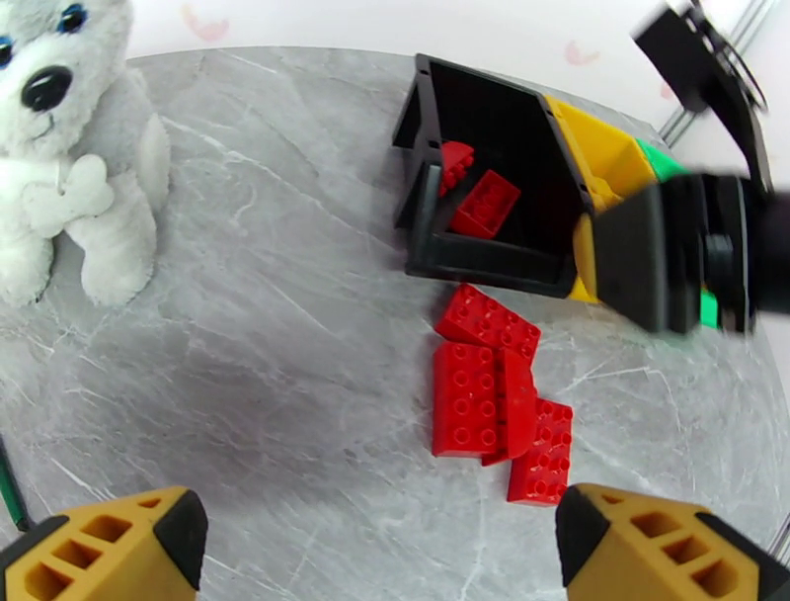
Query: If you stood in front of the camera looking at it, would the husky plush be on your right?
Result: yes
Query: Moving sideways, through which edge could the husky plush leave the frame after the shorter trip: left or right?
Result: left
